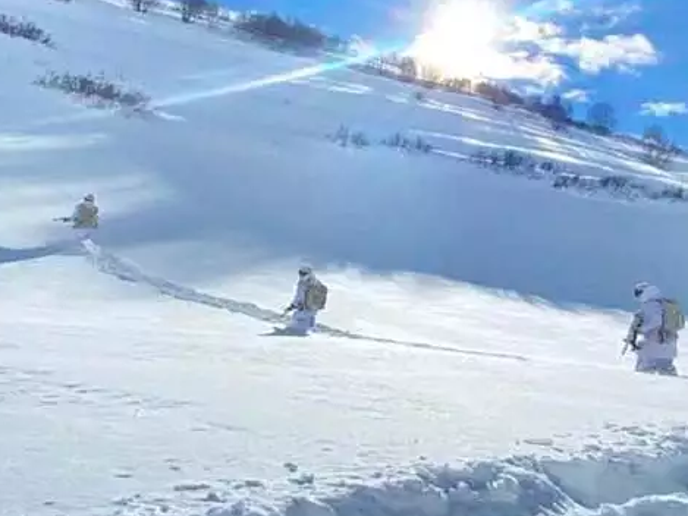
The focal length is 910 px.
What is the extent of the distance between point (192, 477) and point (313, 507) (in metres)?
0.59

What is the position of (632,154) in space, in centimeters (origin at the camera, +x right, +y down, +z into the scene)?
(1558, -556, 4902)

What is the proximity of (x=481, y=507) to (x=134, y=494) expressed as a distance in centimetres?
161

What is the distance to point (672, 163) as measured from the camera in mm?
49196

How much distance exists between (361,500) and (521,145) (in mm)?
37333

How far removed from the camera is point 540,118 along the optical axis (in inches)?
2155

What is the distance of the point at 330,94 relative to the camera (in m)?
39.8

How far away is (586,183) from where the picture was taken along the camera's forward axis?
33.8 metres

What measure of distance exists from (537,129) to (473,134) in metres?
9.02

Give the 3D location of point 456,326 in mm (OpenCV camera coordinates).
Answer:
(2011, 1216, 16175)

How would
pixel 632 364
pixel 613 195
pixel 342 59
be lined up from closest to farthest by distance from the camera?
pixel 632 364
pixel 613 195
pixel 342 59

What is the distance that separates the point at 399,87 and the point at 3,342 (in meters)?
43.5

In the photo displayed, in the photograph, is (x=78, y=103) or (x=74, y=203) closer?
(x=74, y=203)

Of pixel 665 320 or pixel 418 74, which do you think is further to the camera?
pixel 418 74

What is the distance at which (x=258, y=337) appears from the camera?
10.5 m

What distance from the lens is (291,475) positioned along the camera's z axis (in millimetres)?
4302

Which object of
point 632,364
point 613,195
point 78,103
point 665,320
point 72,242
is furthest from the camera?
point 613,195

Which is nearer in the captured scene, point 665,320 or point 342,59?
point 665,320

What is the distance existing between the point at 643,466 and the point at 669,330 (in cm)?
732

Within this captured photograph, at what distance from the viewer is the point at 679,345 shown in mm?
18238

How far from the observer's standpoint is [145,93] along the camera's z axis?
106ft

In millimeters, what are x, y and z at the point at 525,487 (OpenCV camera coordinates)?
(905, 1142, 4495)

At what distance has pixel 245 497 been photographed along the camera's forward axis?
3.93 metres
